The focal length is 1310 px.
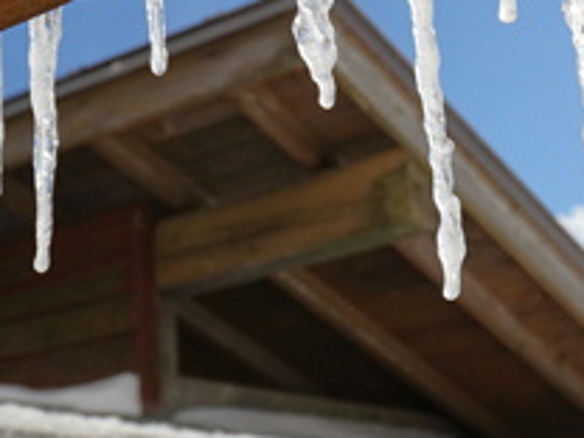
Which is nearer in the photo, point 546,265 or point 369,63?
point 369,63

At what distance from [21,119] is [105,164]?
0.43 meters

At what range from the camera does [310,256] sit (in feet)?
17.1

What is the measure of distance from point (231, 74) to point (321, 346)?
7.57ft

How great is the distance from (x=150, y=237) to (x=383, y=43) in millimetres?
1407

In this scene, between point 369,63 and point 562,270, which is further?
point 562,270

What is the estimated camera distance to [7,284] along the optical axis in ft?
20.1

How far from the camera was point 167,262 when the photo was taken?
566cm

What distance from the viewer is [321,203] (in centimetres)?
519

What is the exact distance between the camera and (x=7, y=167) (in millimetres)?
5545

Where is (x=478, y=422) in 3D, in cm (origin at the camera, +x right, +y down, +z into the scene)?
(104, 113, 723)

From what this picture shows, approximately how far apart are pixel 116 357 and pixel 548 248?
1965mm

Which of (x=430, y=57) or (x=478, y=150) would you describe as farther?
(x=478, y=150)

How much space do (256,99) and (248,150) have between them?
399 millimetres

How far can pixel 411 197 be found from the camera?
16.3 feet

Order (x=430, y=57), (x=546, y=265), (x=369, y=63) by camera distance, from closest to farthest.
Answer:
(x=430, y=57)
(x=369, y=63)
(x=546, y=265)

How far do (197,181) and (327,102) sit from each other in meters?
3.52

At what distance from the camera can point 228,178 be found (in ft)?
18.3

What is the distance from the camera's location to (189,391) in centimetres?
570

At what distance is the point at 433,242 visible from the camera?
5563 millimetres

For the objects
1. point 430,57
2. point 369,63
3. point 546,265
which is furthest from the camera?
point 546,265

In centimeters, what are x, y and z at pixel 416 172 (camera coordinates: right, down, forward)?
(48, -18, 502)

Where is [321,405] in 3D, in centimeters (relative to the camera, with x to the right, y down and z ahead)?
(15, 93, 655)
